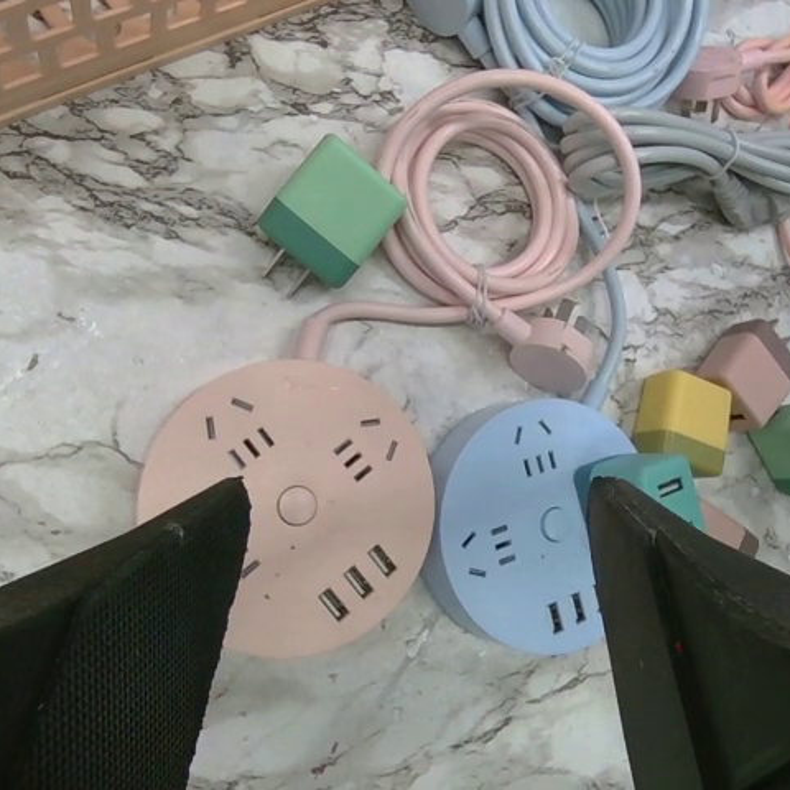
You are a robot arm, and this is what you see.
Prompt: Explaining to a person looking back at the camera: is the round blue power strip seen at x=506, y=571 on their left or right relative to the teal plug seen at x=326, y=221?
Response: left

Prompt: If the teal plug seen at x=326, y=221 were pushed straight away from the round blue power strip seen at x=506, y=571, which way would it move from the camera's view, left or right?
Response: left

